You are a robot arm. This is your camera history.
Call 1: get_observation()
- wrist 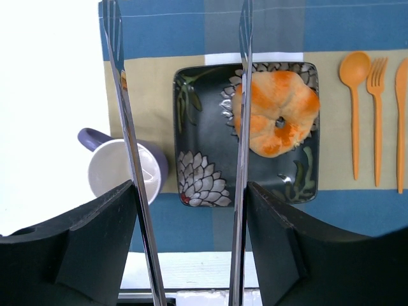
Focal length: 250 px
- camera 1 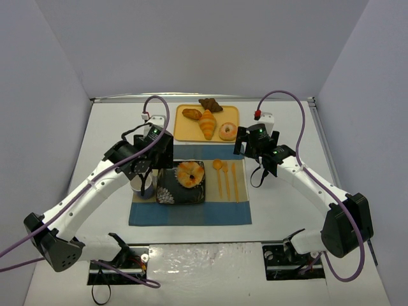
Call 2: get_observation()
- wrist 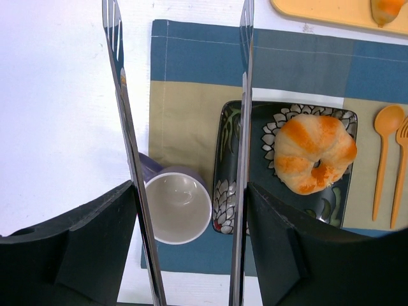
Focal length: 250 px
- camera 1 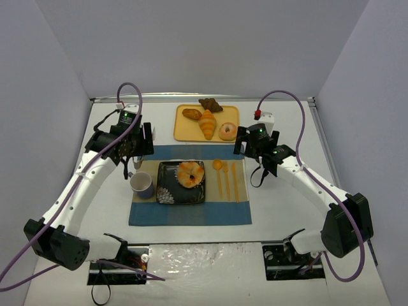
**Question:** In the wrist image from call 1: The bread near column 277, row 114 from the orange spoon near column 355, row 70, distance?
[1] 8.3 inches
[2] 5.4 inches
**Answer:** [2] 5.4 inches

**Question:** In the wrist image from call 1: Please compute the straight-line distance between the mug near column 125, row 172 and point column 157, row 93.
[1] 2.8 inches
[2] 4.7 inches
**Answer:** [2] 4.7 inches

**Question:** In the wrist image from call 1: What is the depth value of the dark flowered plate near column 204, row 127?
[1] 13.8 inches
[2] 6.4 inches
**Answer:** [1] 13.8 inches

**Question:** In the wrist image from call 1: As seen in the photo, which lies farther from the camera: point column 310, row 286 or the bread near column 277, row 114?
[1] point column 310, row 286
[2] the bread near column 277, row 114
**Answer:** [2] the bread near column 277, row 114

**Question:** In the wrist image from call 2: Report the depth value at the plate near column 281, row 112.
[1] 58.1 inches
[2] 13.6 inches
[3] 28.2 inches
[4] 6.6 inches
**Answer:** [2] 13.6 inches

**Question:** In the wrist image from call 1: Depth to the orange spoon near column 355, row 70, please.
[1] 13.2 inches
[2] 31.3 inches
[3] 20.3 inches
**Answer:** [1] 13.2 inches

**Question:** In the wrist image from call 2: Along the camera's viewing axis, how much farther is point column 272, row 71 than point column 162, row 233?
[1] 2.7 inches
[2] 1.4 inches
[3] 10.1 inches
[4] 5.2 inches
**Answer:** [1] 2.7 inches

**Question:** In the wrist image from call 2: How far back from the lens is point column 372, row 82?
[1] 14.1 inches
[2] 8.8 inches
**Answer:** [1] 14.1 inches

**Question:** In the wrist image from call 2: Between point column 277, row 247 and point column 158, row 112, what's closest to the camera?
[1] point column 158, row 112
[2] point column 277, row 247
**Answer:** [2] point column 277, row 247

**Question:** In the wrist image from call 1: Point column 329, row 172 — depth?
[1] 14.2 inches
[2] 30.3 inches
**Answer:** [1] 14.2 inches

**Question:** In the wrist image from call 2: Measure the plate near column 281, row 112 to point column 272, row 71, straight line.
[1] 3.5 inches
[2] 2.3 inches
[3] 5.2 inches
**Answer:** [2] 2.3 inches

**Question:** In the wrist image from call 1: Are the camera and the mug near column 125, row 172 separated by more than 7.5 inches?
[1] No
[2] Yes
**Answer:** [2] Yes

